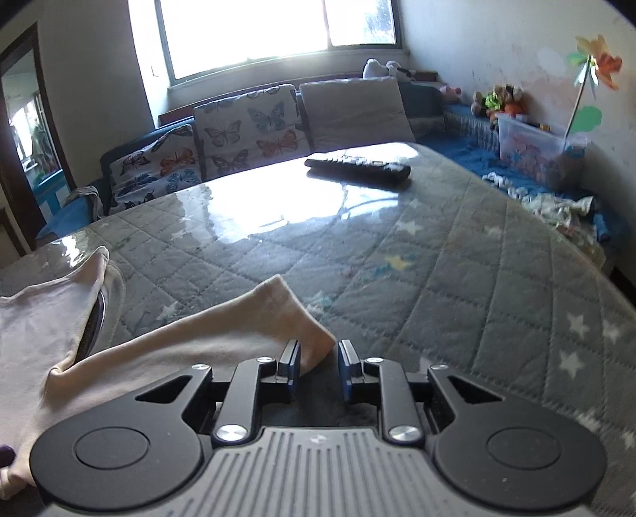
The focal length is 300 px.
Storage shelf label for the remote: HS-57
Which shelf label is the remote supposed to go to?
HS-57
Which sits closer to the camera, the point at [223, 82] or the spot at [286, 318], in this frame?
spot at [286, 318]
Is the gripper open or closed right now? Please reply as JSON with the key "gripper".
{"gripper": "open"}
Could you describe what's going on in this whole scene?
A table with a grey, star-patterned quilted covering fills much of the view, with a black remote and a cream cloth on it. Behind it are patterned cushions beneath a bright window, and to the right there is a clear bin, some toys and a colorful pinwheel. Dark gripper parts are visible at the bottom edge.
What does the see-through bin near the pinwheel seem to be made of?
Clear plastic
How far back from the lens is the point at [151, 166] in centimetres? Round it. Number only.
146
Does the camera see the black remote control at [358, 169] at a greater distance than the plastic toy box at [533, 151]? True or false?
False.
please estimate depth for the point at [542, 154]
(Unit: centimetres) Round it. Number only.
89
